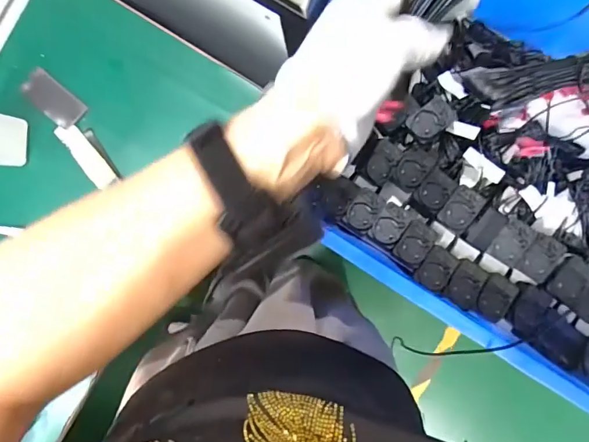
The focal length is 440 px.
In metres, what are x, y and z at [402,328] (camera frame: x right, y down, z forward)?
(0.339, 0.338, 1.399)

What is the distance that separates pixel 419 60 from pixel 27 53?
1.531ft

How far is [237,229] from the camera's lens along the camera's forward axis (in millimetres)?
232

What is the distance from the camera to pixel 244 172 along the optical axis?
8.79 inches

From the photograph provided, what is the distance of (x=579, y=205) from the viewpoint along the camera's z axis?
606 millimetres

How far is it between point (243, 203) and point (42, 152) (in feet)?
1.314

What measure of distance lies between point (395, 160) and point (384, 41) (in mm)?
387

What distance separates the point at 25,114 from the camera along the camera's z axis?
1.692 ft

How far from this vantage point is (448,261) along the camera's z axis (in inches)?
23.15

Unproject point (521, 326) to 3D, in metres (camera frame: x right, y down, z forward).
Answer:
(0.298, 0.138, 0.581)

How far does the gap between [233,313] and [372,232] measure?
279 mm

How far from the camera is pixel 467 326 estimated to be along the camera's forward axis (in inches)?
18.12

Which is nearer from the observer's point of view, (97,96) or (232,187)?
(232,187)

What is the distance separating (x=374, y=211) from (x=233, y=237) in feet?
1.333

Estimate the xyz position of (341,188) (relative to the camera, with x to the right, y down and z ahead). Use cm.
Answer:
(6.5, -4.4, 61.1)

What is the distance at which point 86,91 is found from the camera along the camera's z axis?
521mm

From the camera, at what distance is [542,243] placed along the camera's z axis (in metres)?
0.574

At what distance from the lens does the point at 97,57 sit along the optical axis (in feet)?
1.709

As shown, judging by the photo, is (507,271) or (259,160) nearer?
(259,160)

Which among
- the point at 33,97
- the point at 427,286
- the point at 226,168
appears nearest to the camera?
the point at 226,168

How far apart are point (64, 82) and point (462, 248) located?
550 millimetres

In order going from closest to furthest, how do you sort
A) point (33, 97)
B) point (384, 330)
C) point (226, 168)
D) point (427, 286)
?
point (226, 168) → point (33, 97) → point (427, 286) → point (384, 330)

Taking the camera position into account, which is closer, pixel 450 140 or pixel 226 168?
pixel 226 168
